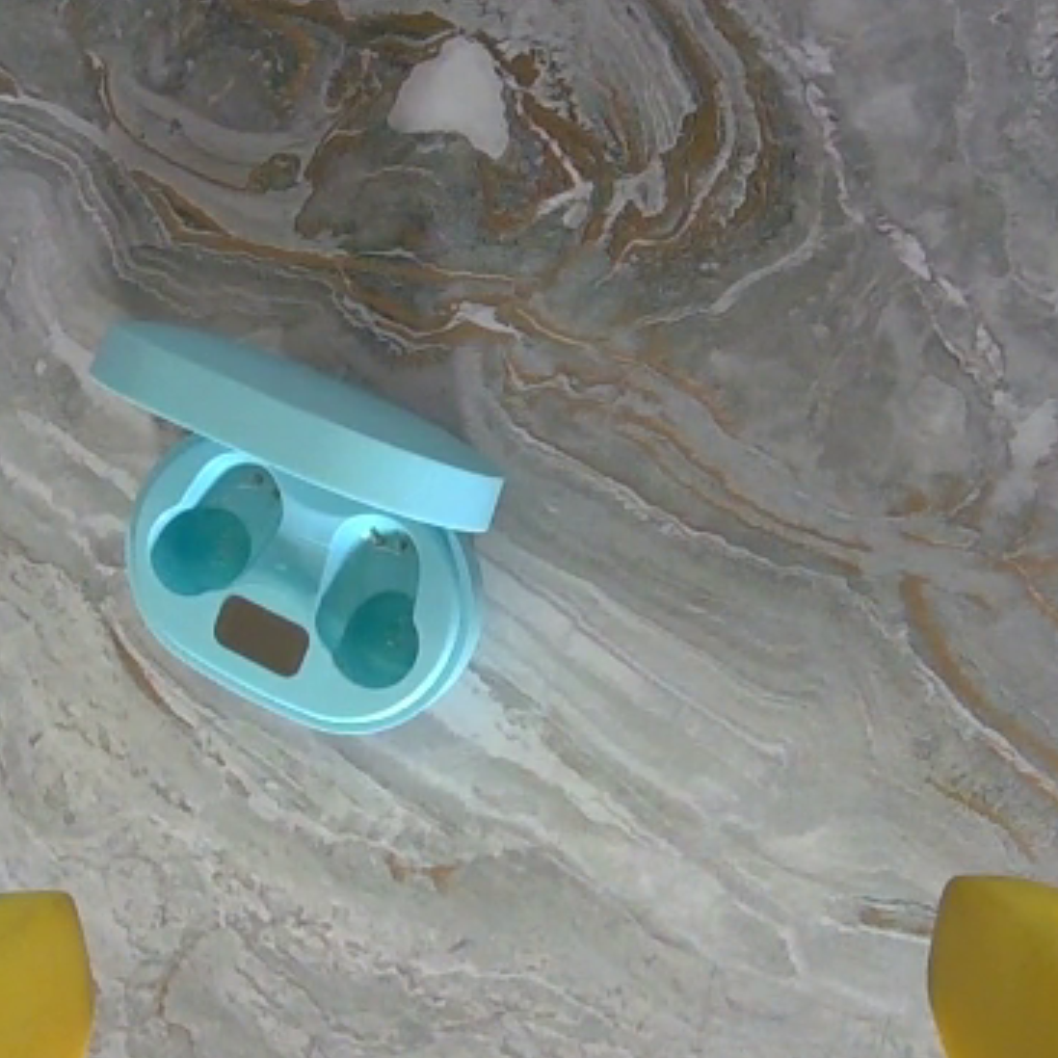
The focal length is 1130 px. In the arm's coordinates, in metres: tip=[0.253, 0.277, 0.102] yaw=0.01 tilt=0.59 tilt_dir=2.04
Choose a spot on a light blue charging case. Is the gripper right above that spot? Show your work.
Light blue charging case: at (307, 576)
Going straight down, the gripper lands at: (664, 779)
Error right in the image ≈ -0.051 m
Error up in the image ≈ 0.033 m
Image right, in the arm's axes = (cos(yaw), sin(yaw)) = (cos(0.01), sin(0.01)) = (1.000, 0.010)
Image up, in the arm's axes = (-sin(yaw), cos(yaw)) = (-0.010, 1.000)
Move = error right · image right + error up · image up = -0.051 · (1.000, 0.010) + 0.033 · (-0.010, 1.000) = (-0.051, 0.032) m
New position = tip + move = (0.253, 0.277) + (-0.051, 0.032) = (0.202, 0.309) m
Length of the move = √((-0.051)² + 0.032²) = 0.060 m
Lined up (within 0.02 m)? 0.060 ≥ 0.02, so no
